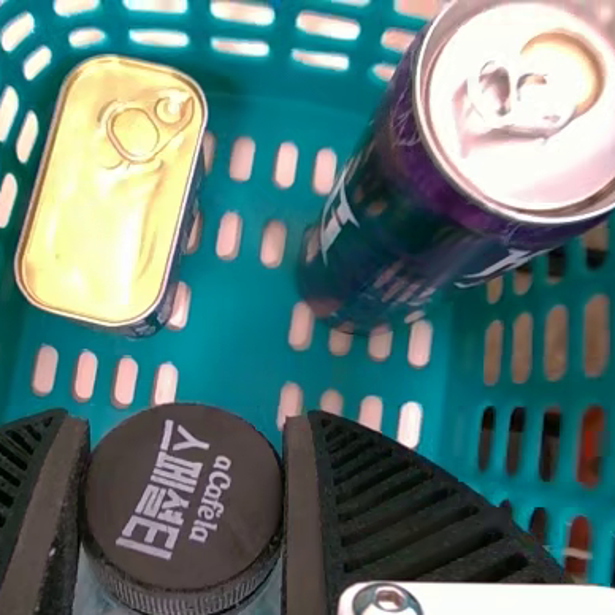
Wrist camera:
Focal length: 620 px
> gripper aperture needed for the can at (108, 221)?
The can at (108, 221): about 5.9 centimeters.
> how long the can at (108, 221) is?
close to 10.5 centimeters
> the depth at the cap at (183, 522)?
Close to 10.8 centimeters.
